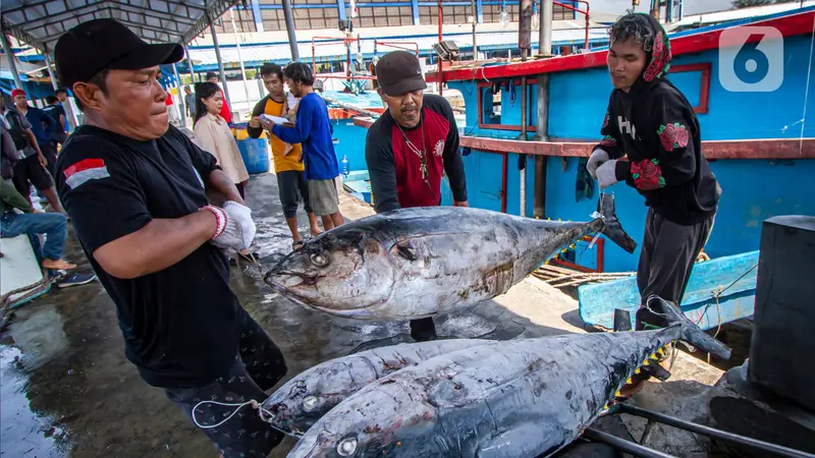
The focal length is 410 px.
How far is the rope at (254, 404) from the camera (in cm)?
150.6
